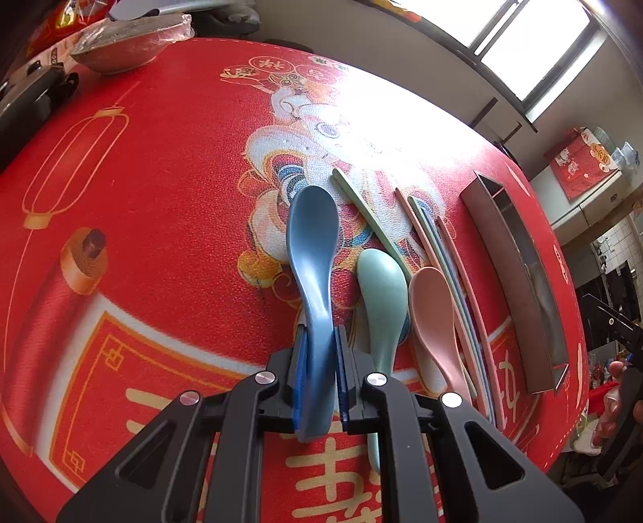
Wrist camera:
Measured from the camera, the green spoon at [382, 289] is 0.144 metres away.
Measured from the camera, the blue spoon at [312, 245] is 0.139 metres away.
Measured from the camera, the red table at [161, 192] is 0.138 metres away.
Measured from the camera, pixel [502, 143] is 1.225 metres away.
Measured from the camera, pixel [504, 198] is 0.279 metres away.
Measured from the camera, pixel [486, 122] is 1.112 metres away.
